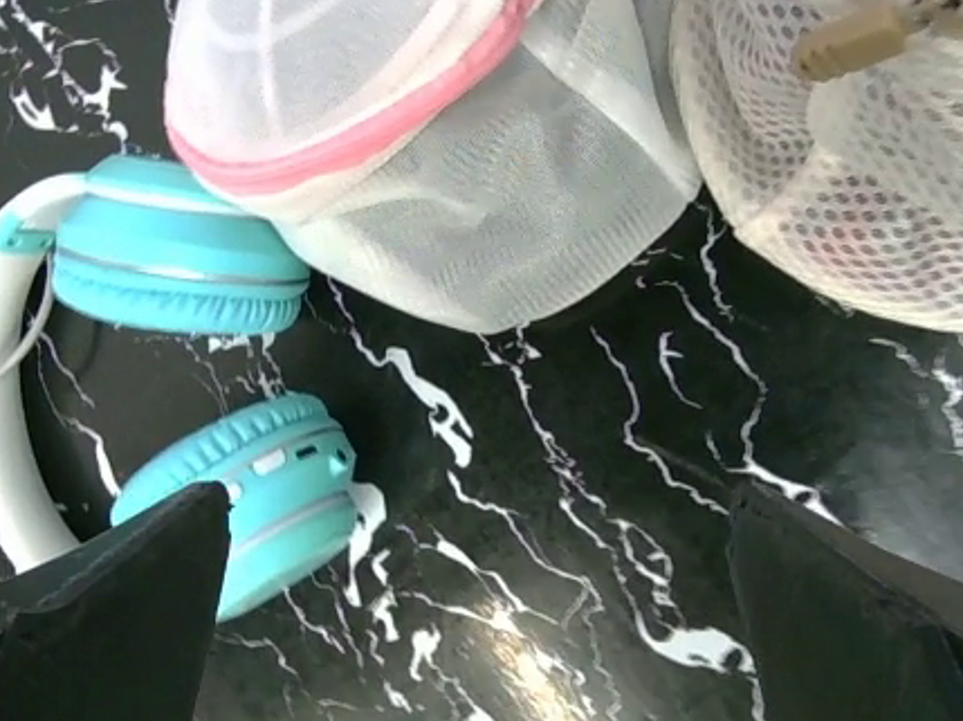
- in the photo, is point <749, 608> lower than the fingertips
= yes
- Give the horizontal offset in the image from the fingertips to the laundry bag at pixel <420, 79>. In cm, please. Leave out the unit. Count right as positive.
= -1.4
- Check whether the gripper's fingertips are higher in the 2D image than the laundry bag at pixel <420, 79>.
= no
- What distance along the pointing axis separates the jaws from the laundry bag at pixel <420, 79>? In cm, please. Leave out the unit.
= 12.5
